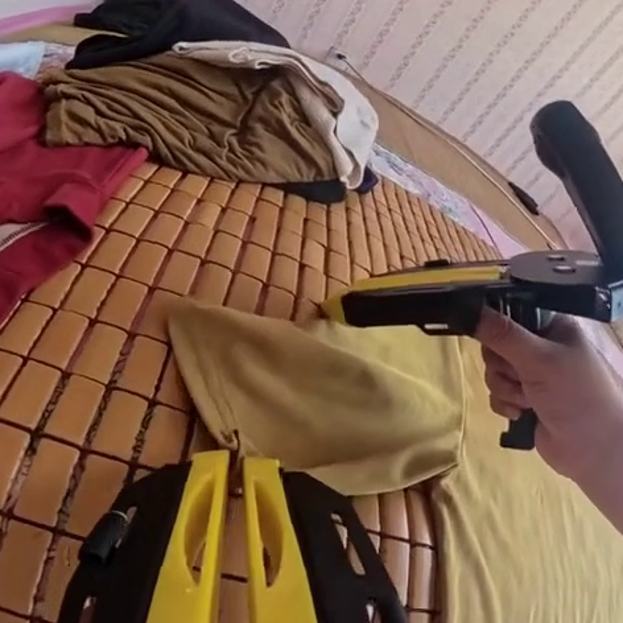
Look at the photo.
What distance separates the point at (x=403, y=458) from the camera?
Around 20.7 cm
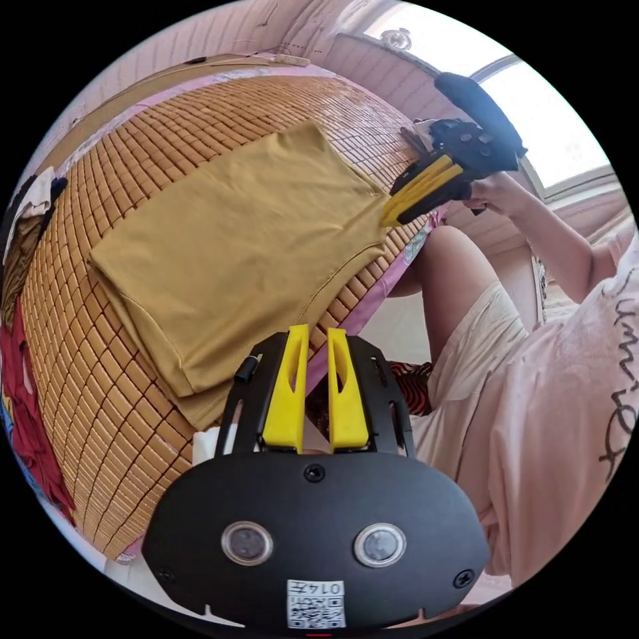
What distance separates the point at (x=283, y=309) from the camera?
Around 21.4 cm
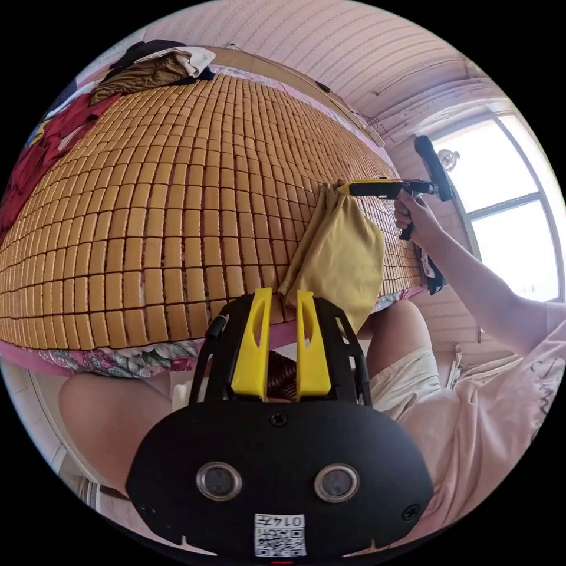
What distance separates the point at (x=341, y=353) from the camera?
Around 7.5 cm
